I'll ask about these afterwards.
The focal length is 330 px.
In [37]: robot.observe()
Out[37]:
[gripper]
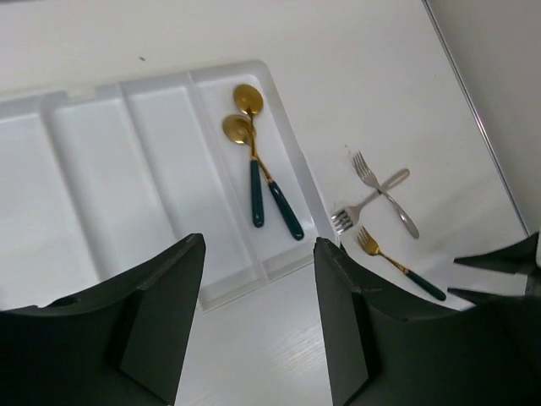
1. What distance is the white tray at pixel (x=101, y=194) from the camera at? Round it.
0.36 meters.
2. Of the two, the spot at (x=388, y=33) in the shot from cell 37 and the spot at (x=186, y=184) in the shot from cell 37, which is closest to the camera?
The spot at (x=186, y=184) in the shot from cell 37.
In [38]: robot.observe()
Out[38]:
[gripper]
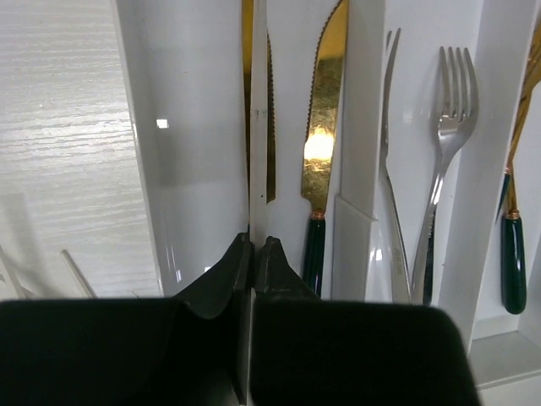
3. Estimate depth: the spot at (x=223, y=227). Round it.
0.19 meters.
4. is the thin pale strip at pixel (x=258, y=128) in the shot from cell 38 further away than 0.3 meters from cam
Nope.
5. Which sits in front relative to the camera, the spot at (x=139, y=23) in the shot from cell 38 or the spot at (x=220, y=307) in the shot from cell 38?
The spot at (x=220, y=307) in the shot from cell 38.
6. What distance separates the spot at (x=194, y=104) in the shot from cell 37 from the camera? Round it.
0.41 meters.
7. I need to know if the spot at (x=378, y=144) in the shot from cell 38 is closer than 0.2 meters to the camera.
Yep.
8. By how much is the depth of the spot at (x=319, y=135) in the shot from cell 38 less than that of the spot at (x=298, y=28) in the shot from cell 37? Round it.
0.32 meters.
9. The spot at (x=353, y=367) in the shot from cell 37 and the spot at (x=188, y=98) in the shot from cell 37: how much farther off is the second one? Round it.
0.34 meters.
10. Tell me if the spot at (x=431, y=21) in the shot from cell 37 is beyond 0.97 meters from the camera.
Nope.
